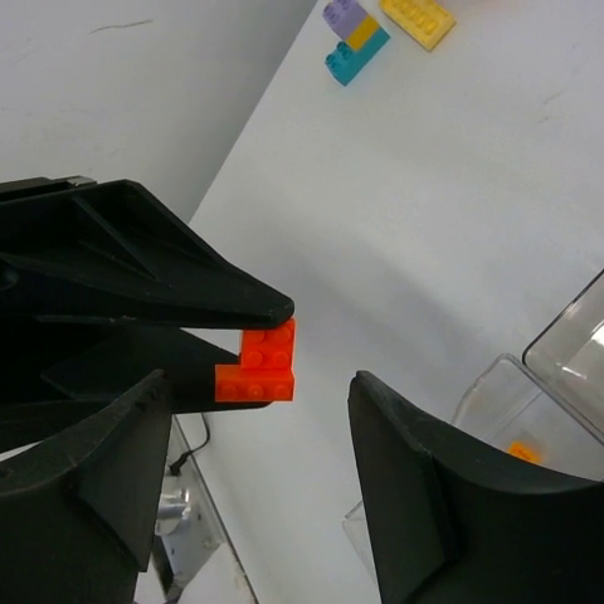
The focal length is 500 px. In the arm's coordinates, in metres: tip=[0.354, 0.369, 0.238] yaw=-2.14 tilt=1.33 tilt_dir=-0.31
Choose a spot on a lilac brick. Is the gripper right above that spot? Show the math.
Lilac brick: pixel (349, 22)
Going straight down, the gripper lands at: (260, 382)
Gap right in the image ≈ -0.074 m, after correcting for the viewing angle (in raw pixels, the point is right of the landing spot)
Gap up in the image ≈ 0.386 m
Image right, in the arm's axes = (cos(yaw), sin(yaw)) = (cos(-2.14), sin(-2.14)) = (-0.539, -0.842)
Image up, in the arm's axes = (-sin(yaw), cos(yaw)) = (0.842, -0.539)
Move = gap right · image right + gap up · image up = -0.074 · (-0.539, -0.842) + 0.386 · (0.842, -0.539) = (0.365, -0.146) m
Target = tip + move = (0.354, 0.369) + (0.365, -0.146) = (0.719, 0.223) m
Distance to move = √(0.365² + (-0.146)²) = 0.393 m
Lined up (within 0.02 m)? 0.393 ≥ 0.02, so no
